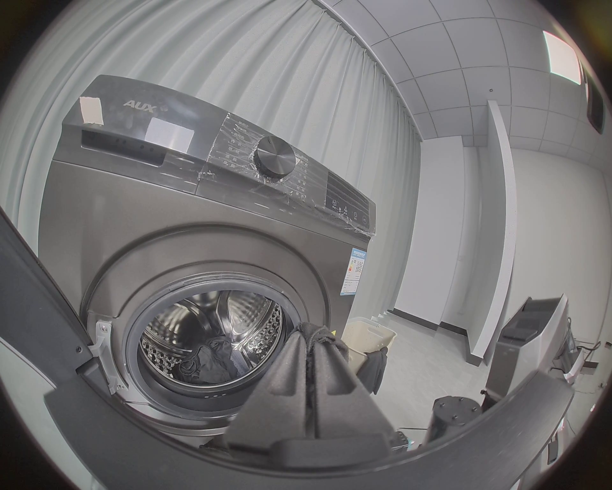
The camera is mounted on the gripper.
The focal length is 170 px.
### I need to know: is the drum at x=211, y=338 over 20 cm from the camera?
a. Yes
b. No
a. Yes

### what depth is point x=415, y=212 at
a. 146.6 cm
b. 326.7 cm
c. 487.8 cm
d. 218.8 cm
d. 218.8 cm

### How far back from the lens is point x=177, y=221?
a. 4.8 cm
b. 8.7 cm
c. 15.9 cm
c. 15.9 cm

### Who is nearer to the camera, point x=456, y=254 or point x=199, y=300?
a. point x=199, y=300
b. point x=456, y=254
a. point x=199, y=300

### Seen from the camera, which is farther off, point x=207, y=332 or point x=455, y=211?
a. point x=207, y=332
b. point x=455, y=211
b. point x=455, y=211

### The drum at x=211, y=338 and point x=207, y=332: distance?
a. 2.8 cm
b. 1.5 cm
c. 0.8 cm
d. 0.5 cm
a. 2.8 cm

